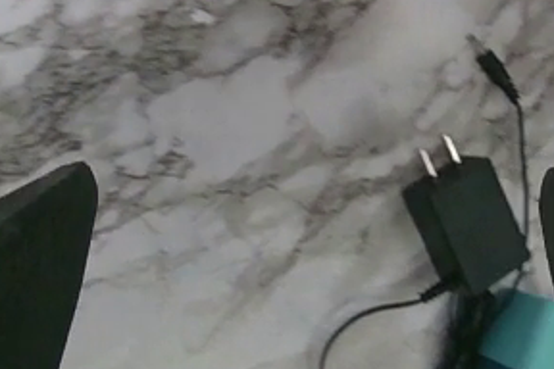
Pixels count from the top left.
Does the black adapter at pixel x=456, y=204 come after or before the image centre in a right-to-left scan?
before
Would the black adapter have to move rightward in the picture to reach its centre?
no
